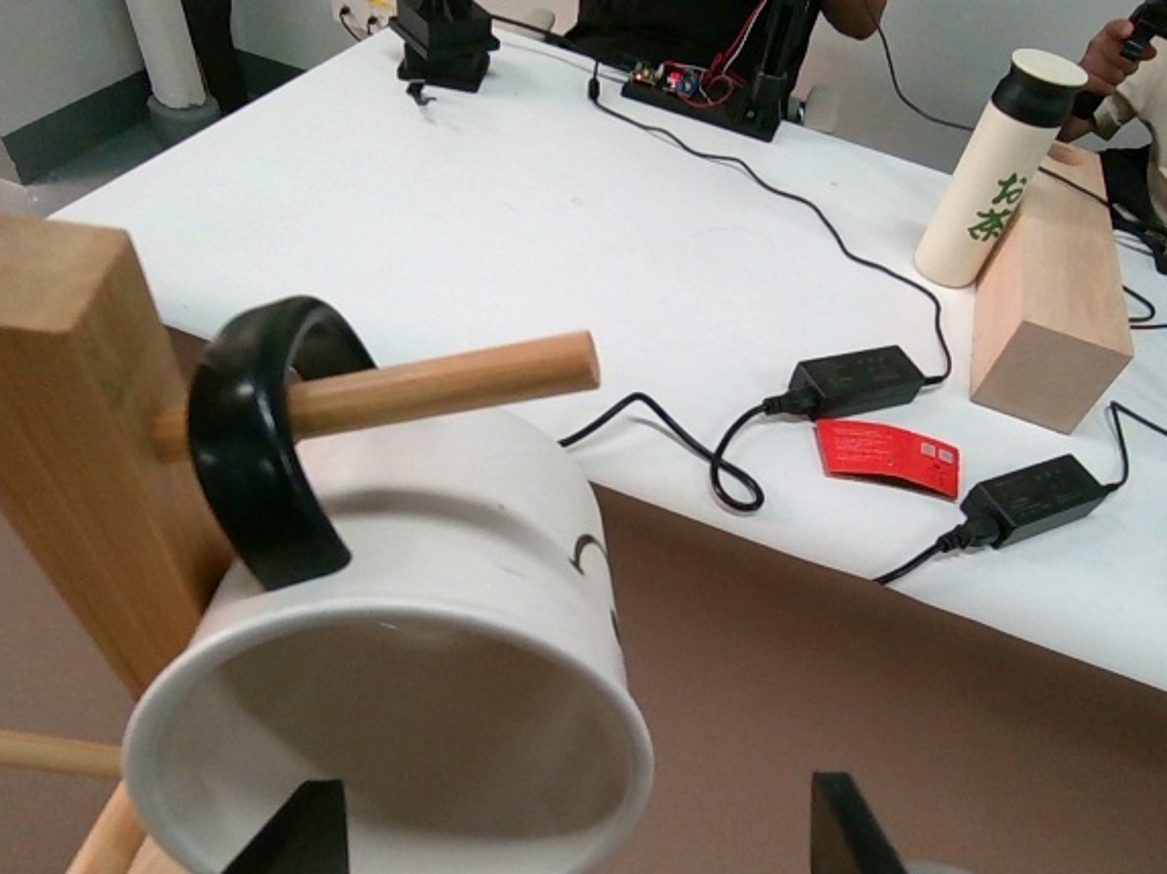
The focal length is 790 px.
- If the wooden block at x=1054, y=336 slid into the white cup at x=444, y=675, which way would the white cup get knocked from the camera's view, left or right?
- left
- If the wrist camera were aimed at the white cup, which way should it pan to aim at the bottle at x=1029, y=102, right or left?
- right
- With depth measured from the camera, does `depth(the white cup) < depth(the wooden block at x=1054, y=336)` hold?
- yes
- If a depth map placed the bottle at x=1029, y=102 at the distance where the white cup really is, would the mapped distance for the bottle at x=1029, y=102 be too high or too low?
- too low
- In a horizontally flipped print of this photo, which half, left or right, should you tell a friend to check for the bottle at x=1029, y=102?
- left
